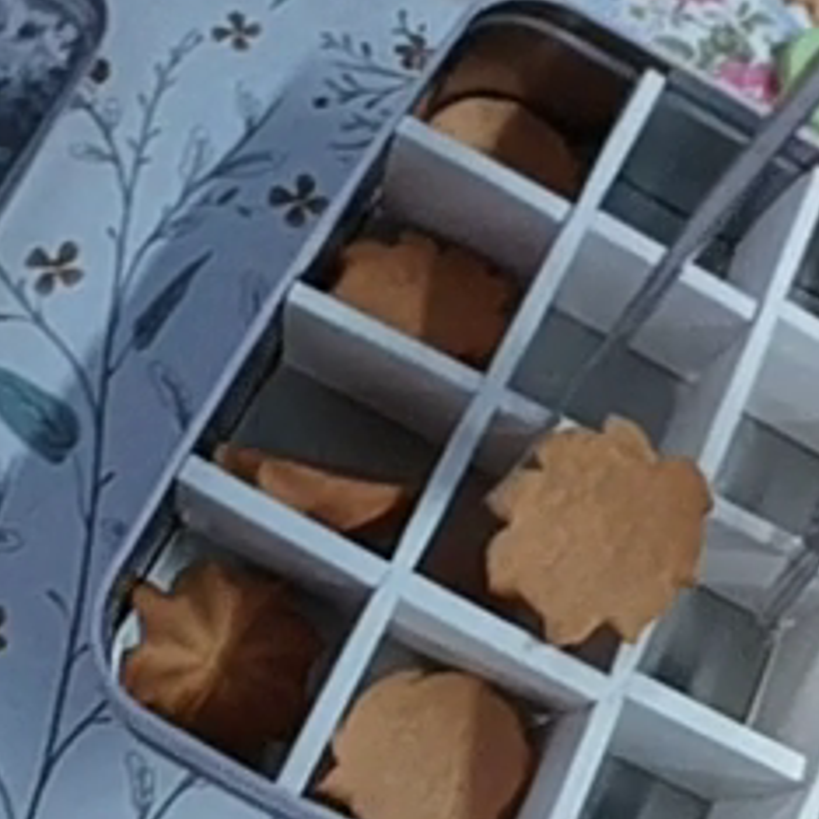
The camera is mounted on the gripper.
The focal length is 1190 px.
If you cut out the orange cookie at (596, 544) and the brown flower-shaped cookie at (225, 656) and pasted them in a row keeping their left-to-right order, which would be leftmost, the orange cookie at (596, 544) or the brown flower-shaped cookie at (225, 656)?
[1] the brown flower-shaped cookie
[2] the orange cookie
[1] the brown flower-shaped cookie

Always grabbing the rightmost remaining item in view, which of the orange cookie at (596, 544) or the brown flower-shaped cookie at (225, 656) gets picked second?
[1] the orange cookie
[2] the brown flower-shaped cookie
[2] the brown flower-shaped cookie

